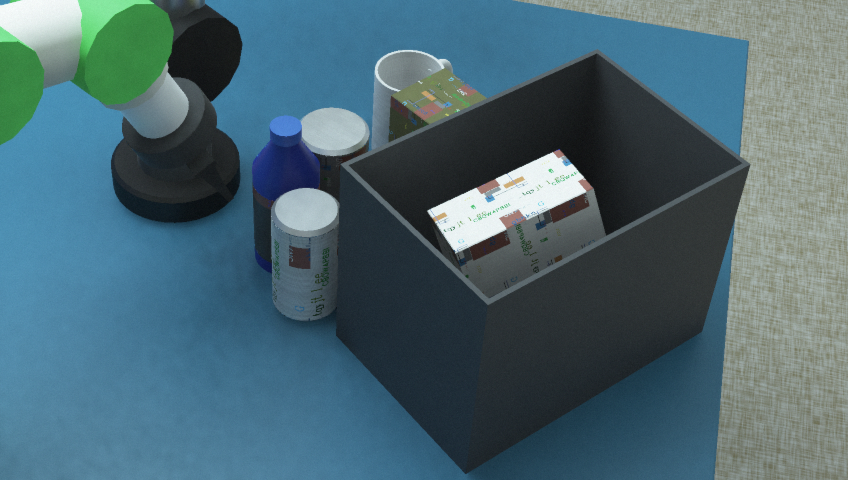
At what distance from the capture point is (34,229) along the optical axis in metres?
1.46

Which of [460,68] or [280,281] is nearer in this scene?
[280,281]

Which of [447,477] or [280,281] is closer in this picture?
[447,477]

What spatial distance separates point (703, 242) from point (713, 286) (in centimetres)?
8.6

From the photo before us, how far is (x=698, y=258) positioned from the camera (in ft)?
4.30

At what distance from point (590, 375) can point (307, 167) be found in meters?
0.33

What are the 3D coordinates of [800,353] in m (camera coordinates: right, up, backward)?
(0.632, -0.191, -2.407)

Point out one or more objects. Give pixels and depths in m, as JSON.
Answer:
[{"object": "can", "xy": [305, 254], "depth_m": 1.324}]

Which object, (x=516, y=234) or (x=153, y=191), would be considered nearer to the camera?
(x=516, y=234)

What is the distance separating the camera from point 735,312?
246.7 cm

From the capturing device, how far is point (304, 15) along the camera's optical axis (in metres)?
1.75

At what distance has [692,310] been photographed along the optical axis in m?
1.37

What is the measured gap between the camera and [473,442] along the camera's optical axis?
49.08 inches

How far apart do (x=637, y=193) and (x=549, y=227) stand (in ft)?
0.69

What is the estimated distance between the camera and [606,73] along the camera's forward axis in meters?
1.37

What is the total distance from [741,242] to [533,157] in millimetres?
1280

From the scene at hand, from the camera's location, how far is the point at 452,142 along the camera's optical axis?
130.4 centimetres

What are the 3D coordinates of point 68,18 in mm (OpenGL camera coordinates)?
(-277, 172, -1116)
